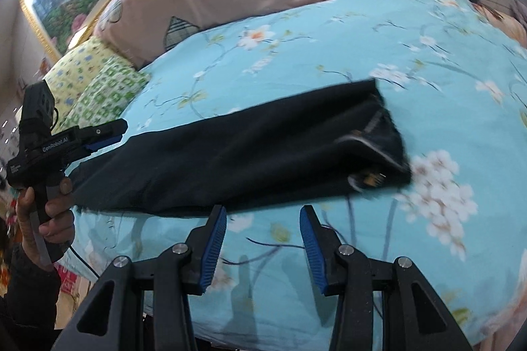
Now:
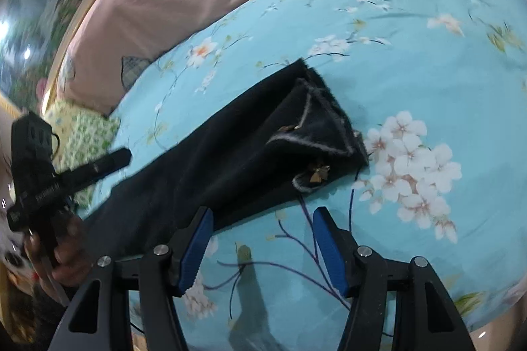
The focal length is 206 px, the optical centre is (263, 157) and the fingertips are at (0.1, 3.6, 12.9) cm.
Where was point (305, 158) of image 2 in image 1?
[364, 162]
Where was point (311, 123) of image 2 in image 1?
[377, 135]
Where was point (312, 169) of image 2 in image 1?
[367, 173]
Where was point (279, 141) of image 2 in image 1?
[353, 141]
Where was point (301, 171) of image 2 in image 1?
[355, 173]
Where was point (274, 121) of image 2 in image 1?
[339, 124]
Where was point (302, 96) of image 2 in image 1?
[372, 111]
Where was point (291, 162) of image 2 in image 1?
[351, 163]
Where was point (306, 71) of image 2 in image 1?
[376, 90]
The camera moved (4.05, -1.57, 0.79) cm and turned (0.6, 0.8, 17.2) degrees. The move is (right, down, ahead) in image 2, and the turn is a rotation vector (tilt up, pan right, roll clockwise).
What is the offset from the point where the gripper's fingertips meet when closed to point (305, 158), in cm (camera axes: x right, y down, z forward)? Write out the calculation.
Same point in image 1: (364, 162)
Lens distortion: too large to triangulate
Estimated depth ≈ 12.2 cm
Right of the camera = (x - centre x) · depth / focal length = (305 - 263) · 12.2 / 206 = 2.5 cm
Down from the camera = (y - centre y) · depth / focal length = (158 - 157) · 12.2 / 206 = 0.1 cm
Offset = (right, down, depth) - fingertips = (2.5, 0.1, 12.2) - (0.1, 3.6, 12.9) = (2.4, -3.5, -0.7) cm
Between the fingers? no
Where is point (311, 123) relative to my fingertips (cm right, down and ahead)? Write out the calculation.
Same point in image 1: (377, 135)
Lens distortion: too large to triangulate
Estimated depth ≈ 12.1 cm
Right of the camera = (x - centre x) · depth / focal length = (311 - 263) · 12.1 / 206 = 2.8 cm
Down from the camera = (y - centre y) · depth / focal length = (123 - 157) · 12.1 / 206 = -2.0 cm
Offset = (right, down, depth) - fingertips = (2.8, -2.0, 12.1) - (0.1, 3.6, 12.9) = (2.7, -5.6, -0.8) cm
Between the fingers? no
